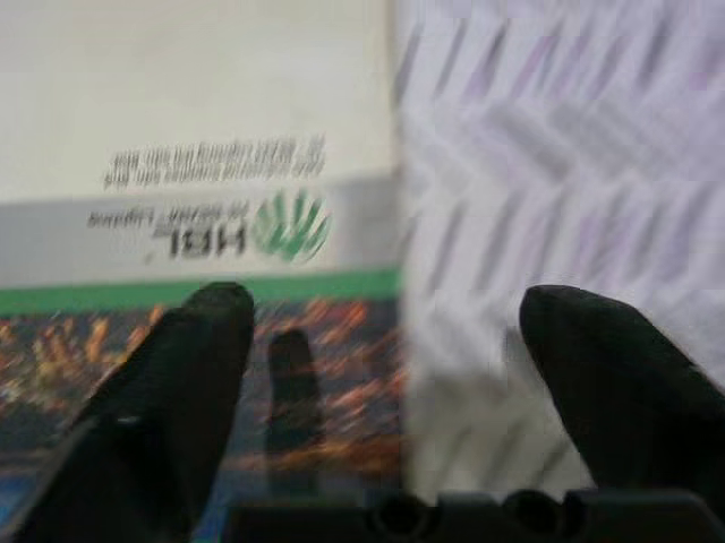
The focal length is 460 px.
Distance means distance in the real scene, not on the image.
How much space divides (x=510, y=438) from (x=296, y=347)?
71 mm

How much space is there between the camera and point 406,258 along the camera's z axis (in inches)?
5.83

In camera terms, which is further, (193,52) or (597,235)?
(193,52)

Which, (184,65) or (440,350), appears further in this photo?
(184,65)

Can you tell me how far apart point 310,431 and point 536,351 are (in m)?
0.075

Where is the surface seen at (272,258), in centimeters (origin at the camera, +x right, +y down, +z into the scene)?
(-2.9, -0.3, 15.1)

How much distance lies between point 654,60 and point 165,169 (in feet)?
0.569

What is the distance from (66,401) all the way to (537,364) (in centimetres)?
14.5

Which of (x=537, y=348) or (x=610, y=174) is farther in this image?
(x=610, y=174)

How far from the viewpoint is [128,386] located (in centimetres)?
6.2

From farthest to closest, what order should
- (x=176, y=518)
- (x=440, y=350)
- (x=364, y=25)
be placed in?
(x=364, y=25), (x=440, y=350), (x=176, y=518)

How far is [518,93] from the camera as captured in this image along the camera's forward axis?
15.7 cm

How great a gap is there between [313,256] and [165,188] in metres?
0.058

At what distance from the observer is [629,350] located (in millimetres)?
69

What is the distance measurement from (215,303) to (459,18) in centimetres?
14.0

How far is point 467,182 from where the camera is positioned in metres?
0.152

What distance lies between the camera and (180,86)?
16.7 cm

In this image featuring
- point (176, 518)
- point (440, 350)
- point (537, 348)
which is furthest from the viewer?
point (440, 350)

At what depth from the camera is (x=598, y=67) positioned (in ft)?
0.513

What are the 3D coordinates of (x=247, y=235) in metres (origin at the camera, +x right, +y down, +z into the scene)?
(-0.038, -0.011, 0.153)

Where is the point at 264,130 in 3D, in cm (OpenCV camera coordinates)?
(-3.4, -4.8, 16.1)

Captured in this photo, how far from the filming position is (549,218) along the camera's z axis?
0.148 metres

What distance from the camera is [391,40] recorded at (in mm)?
165
